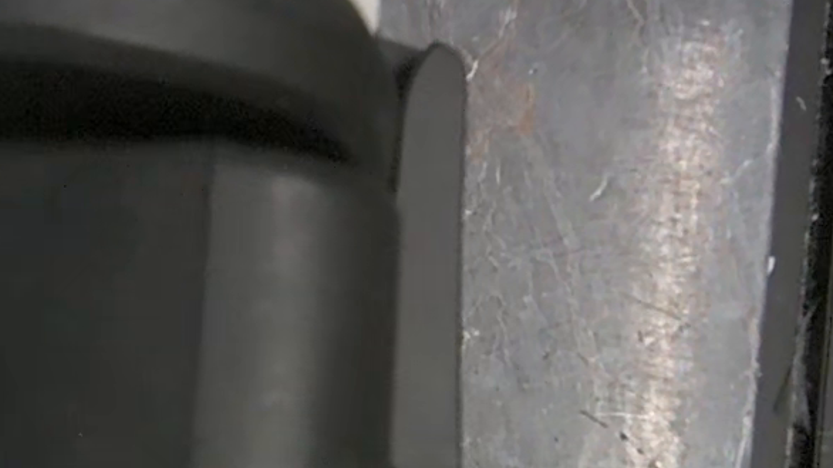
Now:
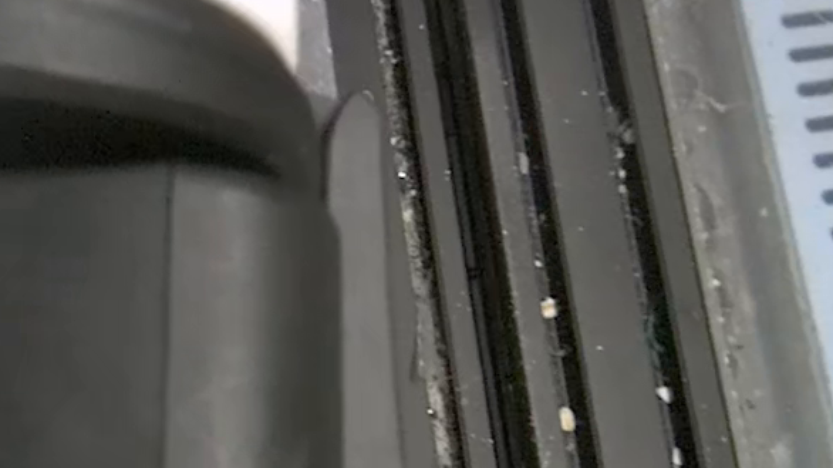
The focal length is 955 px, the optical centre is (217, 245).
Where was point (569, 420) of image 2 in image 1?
out of view
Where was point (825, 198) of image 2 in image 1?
out of view
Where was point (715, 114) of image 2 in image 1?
out of view
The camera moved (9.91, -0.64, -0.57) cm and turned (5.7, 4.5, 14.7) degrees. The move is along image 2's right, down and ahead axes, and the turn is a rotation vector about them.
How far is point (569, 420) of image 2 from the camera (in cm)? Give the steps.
Match in image 1: out of view, so can't triangulate
Depth ≈ 30.4 cm
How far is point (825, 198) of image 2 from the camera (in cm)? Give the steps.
Match in image 1: out of view, so can't triangulate
Depth ≈ 30.8 cm
